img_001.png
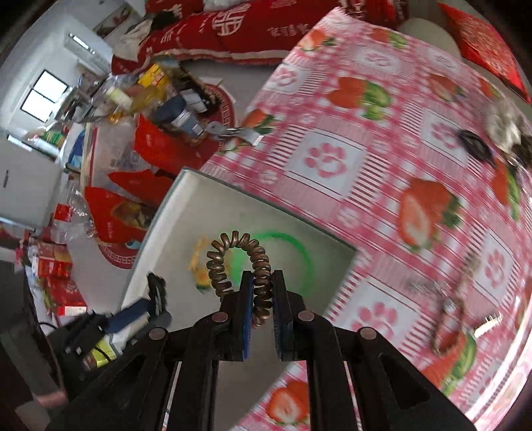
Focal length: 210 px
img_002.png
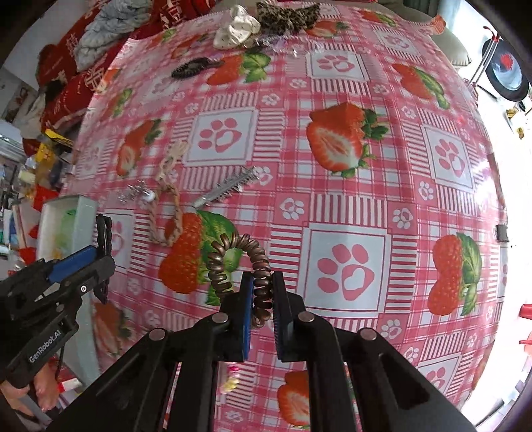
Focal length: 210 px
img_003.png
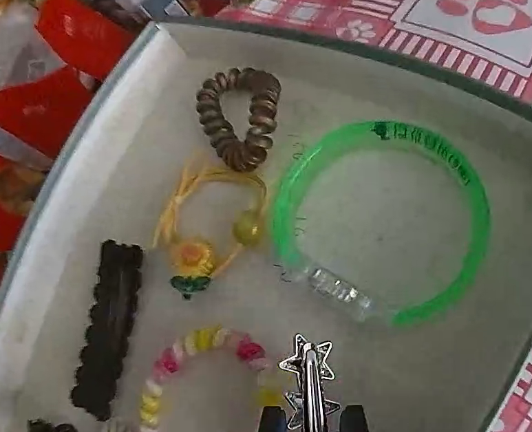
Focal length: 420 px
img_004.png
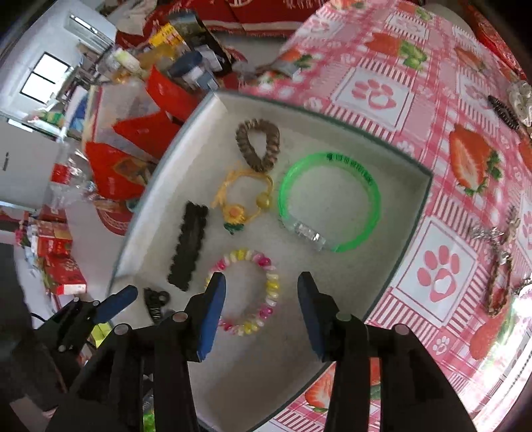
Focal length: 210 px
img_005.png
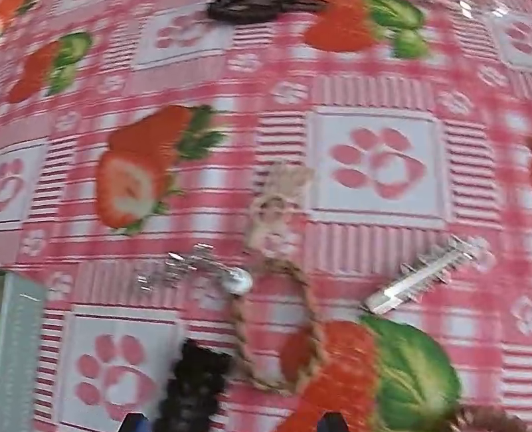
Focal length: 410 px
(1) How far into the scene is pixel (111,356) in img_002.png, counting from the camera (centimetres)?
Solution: 17.9 cm
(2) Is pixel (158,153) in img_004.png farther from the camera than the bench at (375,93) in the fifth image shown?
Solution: yes
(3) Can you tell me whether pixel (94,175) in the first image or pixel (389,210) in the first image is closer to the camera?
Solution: pixel (389,210) in the first image
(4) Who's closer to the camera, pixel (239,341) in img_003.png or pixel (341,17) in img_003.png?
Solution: pixel (239,341) in img_003.png
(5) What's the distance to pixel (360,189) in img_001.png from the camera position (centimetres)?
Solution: 18.4 cm
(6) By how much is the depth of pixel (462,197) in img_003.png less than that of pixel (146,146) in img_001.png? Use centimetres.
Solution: 21.9 cm
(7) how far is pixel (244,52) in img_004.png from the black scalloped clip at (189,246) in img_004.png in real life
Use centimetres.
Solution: 114.1 cm
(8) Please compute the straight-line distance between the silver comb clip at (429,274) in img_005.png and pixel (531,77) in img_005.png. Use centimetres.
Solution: 16.2 cm
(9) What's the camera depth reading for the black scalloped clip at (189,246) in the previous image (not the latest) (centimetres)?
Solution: 17.4 cm
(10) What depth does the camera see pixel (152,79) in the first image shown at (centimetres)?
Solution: 46.4 cm
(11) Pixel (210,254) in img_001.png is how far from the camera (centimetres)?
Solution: 12.5 cm
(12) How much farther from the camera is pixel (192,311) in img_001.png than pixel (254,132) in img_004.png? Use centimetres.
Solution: 3.7 cm
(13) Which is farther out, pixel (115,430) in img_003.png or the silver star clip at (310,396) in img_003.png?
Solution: pixel (115,430) in img_003.png
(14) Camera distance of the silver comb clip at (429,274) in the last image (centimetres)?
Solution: 17.4 cm
